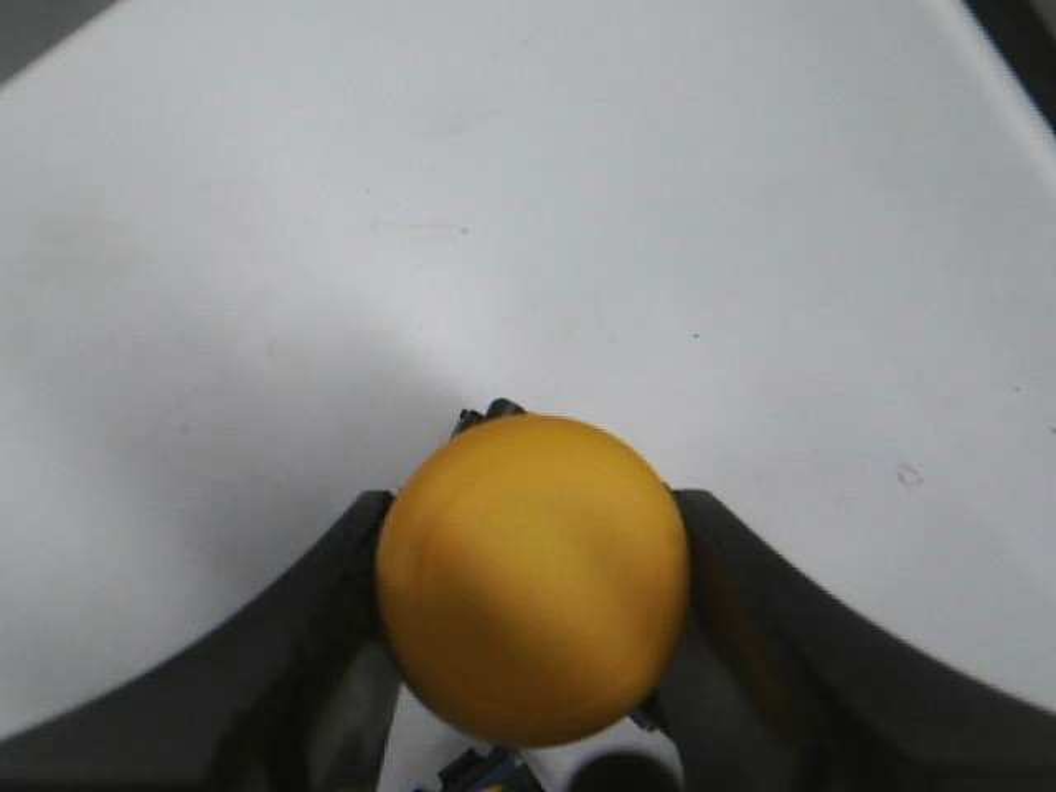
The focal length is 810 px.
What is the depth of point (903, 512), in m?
0.240
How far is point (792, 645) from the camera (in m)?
0.078
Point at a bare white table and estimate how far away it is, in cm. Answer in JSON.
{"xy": [545, 216], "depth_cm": 21.2}
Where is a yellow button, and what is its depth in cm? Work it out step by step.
Position in the image: (532, 575)
Edges: (469, 735), (593, 425)
Span in pixels = sqrt((593 - 469)^2 + (735 - 425)^2) = 334 px
True span ≈ 4.0 cm
Distance from the camera = focal length * true span / span in pixels = 810 * 4.0 / 334 = 9.7 cm
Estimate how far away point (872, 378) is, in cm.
23.8
